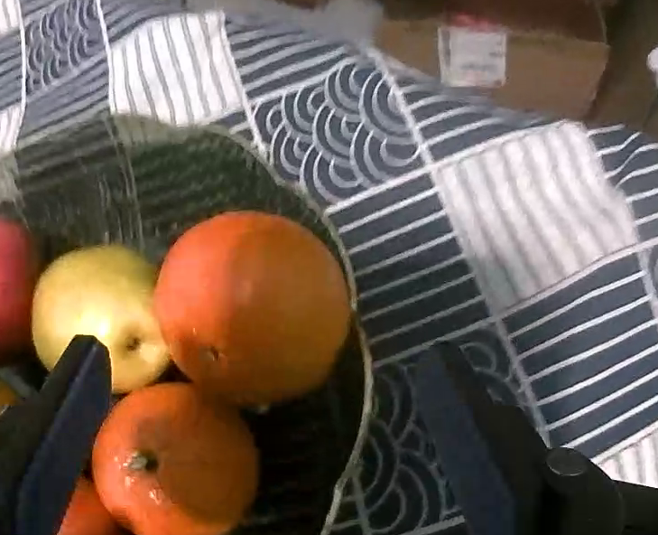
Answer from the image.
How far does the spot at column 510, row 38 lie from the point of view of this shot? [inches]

About 21 inches.

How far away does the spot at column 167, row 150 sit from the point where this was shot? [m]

About 0.27 meters.

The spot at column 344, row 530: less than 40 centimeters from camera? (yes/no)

Yes.

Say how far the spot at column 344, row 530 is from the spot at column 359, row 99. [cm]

About 19 centimeters.

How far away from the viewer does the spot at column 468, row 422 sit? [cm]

About 9 centimeters.

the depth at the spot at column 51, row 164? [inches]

About 11 inches.

